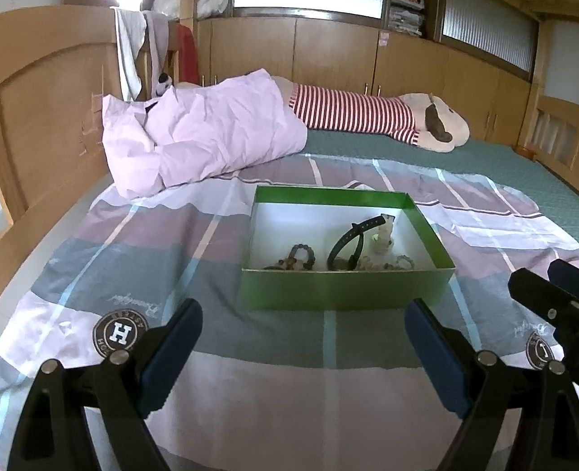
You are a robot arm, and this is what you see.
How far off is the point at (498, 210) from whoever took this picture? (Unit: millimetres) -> 596
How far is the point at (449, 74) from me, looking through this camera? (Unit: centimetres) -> 106.4
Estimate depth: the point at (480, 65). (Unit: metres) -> 1.006
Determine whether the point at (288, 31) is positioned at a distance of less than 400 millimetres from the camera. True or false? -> False.
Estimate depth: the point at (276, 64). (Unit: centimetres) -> 108.4
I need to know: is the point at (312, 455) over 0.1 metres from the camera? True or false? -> True.
